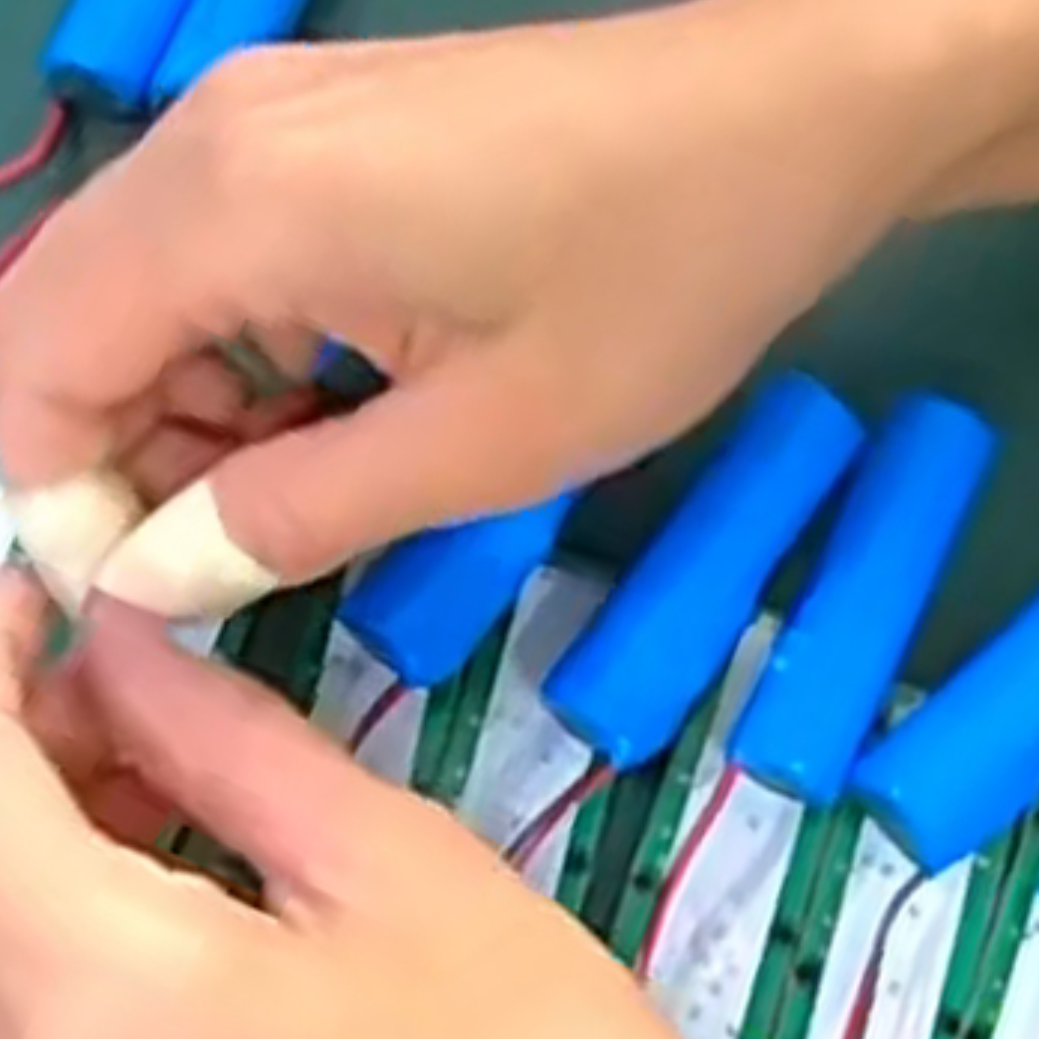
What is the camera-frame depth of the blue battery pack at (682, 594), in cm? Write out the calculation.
Edge pixels: (838, 397), (585, 742)
True size parallel to the image plane ≈ 6.8 cm
Size in pixels = √((838 - 585)² + (742 - 397)²) = 428 px
Focal length ≈ 2120 px
Depth = focal length × true size / size in pixels = 2120 × 6.8 / 428 = 33.7 cm
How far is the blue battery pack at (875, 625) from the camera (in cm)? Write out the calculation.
Edge pixels: (959, 403), (775, 790)
True size parallel to the image plane ≈ 6.8 cm
Size in pixels = √((959 - 775)² + (790 - 403)²) = 429 px
Depth = focal length × true size / size in pixels = 2120 × 6.8 / 429 = 33.6 cm
